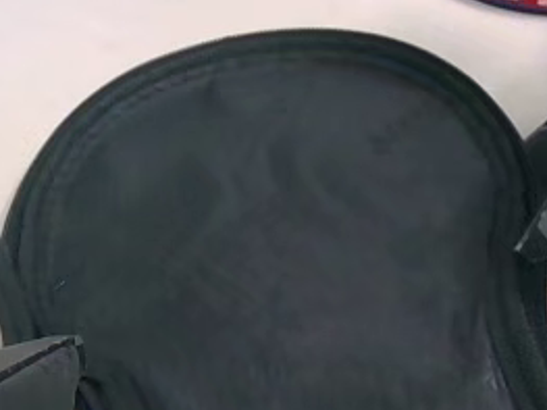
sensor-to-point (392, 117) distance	32.0 cm
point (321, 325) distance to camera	25.0 cm
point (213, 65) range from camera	35.2 cm
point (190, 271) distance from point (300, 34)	14.1 cm
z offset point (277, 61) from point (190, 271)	8.6 cm
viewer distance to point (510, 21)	39.9 cm
